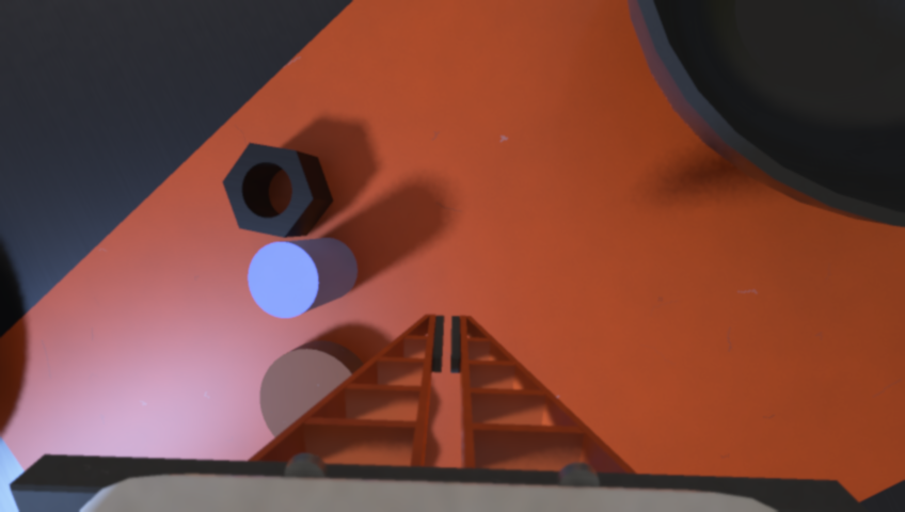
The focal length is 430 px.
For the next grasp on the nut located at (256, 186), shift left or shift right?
left
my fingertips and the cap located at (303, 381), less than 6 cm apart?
No.
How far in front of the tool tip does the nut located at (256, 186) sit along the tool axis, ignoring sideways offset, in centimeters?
6.6
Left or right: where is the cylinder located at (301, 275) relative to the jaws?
left
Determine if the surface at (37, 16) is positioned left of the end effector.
Yes.
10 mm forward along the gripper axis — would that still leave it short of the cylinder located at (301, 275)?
Yes.
